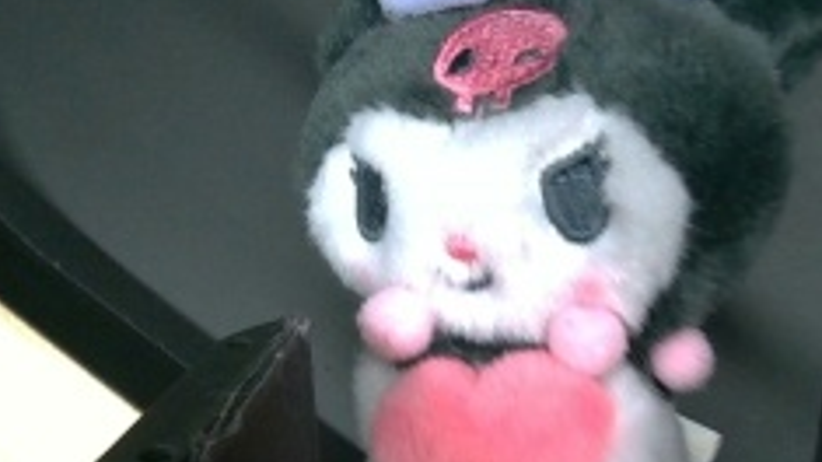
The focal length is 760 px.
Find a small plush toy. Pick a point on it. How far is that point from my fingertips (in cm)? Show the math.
Where the fingertips would meet: at (566, 387), depth ~ 11.2 cm
Small plush toy: at (547, 169), depth ~ 10.0 cm
Ahead = object depth - fingertip depth = 10.0 - 11.2 = -1.2 cm
Right of the fingertips ~ -0.3 cm
Down from the fingertips ~ -2.9 cm
Distance = sqrt(ahead**2 + right**2 + down**2) = sqrt((-1.2)**2 + (-0.3)**2 + (-2.9)**2) = 3.2 cm
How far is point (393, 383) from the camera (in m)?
0.102
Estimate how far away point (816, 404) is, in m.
0.144
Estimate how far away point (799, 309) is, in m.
0.145
